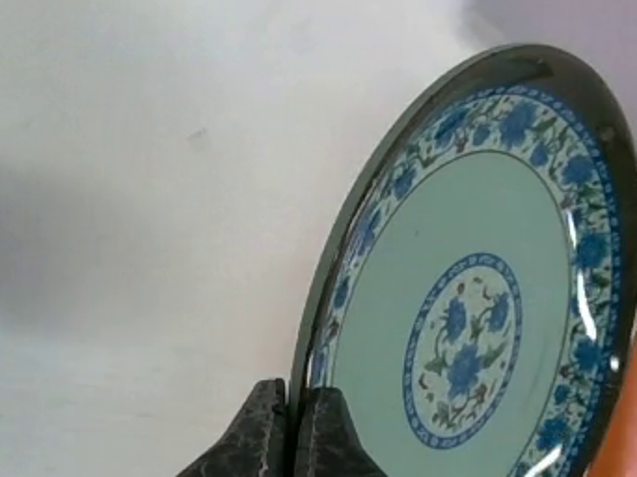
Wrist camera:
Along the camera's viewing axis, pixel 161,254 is 36.8 cm out.
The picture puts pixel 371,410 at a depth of 17.2 cm.
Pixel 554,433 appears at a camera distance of 22.3 cm.
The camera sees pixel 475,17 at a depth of 63.1 cm.
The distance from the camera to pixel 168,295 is 36.8 cm.
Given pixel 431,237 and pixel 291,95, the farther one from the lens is pixel 291,95.
